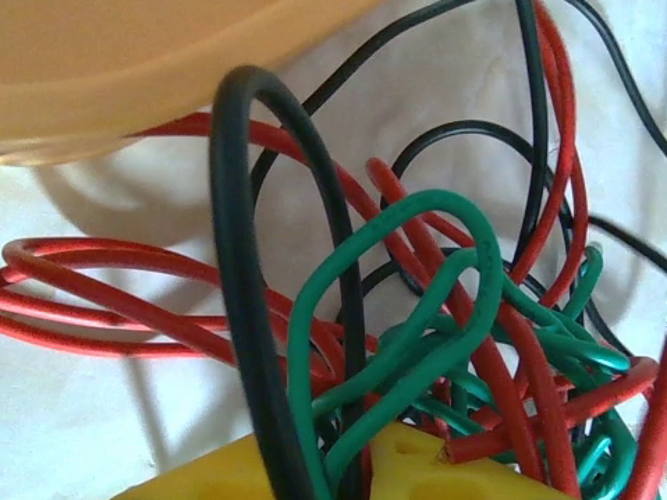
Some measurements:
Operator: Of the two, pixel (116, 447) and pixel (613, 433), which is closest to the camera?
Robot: Pixel (613, 433) is the nearer one.
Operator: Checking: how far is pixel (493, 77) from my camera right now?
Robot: Roughly 16.0 centimeters from the viewpoint.
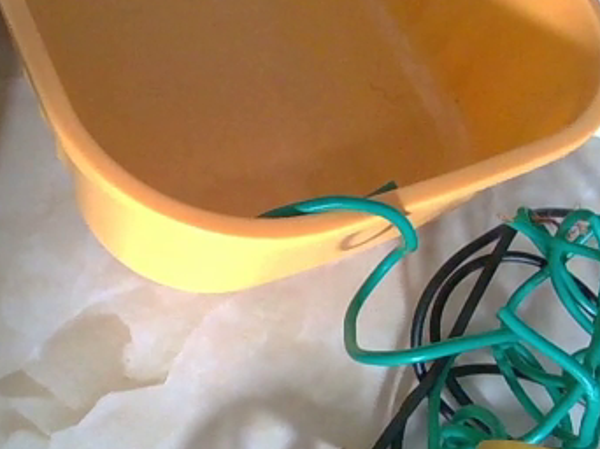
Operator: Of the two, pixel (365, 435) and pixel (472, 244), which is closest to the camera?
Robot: Pixel (365, 435) is the nearer one.
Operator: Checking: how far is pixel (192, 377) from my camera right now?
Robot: Roughly 19.4 centimeters from the viewpoint.
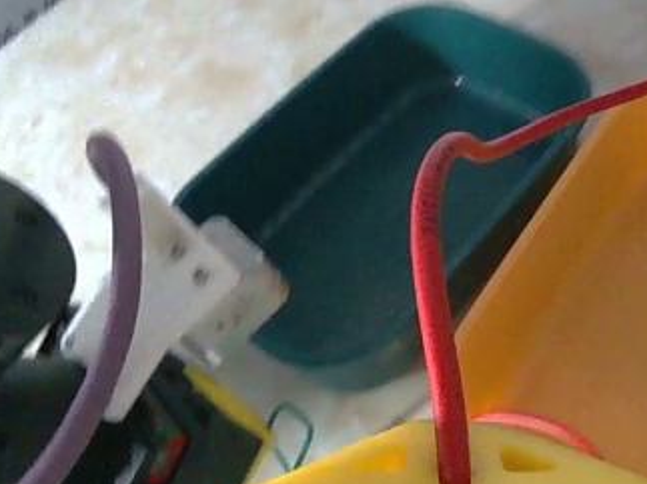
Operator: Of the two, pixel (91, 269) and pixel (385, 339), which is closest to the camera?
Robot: Pixel (385, 339) is the nearer one.
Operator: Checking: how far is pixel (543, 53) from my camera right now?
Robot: Roughly 45.3 centimeters from the viewpoint.
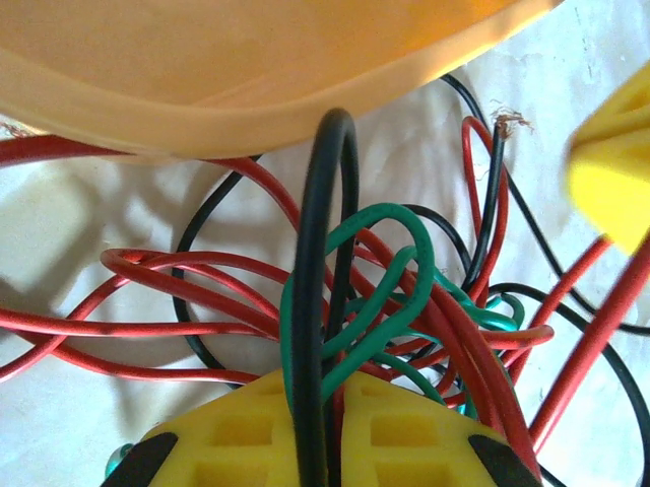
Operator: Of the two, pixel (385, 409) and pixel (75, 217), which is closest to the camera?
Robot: Pixel (385, 409) is the nearer one.
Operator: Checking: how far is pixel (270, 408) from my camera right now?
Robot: Roughly 7.2 centimeters from the viewpoint.
